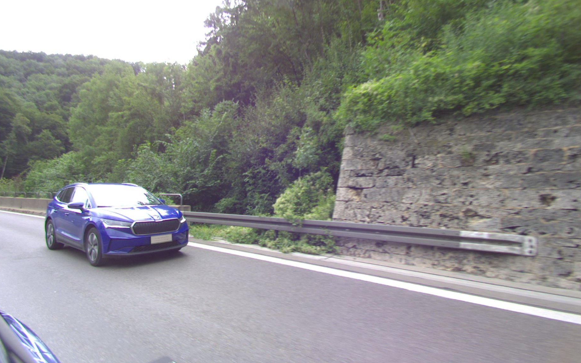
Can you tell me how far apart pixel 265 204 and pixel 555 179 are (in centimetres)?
896

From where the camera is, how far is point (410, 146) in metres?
6.82

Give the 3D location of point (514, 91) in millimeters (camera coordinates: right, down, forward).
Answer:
(4084, -1590, 5895)

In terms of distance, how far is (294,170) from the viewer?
1223 cm

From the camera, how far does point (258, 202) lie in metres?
12.9

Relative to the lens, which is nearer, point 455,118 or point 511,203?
point 511,203

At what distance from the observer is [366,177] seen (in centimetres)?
722

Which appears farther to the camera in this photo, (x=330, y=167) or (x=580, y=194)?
(x=330, y=167)

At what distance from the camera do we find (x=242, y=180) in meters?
14.2

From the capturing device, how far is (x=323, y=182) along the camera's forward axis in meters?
9.82

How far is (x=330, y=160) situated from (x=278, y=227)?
3.94 metres

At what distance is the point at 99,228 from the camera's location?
7.13 m

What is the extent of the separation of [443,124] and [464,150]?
2.58ft

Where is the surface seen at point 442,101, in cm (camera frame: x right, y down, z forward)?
(311, -159, 657)

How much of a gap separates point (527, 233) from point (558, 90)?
96.6 inches

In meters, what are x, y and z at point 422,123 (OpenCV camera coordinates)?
(2.80, -1.20, 6.83)

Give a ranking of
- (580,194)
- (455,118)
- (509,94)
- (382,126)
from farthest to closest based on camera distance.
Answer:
1. (382,126)
2. (455,118)
3. (509,94)
4. (580,194)

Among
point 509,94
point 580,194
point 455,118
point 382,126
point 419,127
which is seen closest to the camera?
point 580,194

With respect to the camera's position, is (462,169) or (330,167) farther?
(330,167)

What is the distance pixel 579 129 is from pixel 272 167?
9.81 meters

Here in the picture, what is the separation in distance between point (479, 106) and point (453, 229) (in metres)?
2.36

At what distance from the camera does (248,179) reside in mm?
13923

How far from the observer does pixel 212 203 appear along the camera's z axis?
1697cm
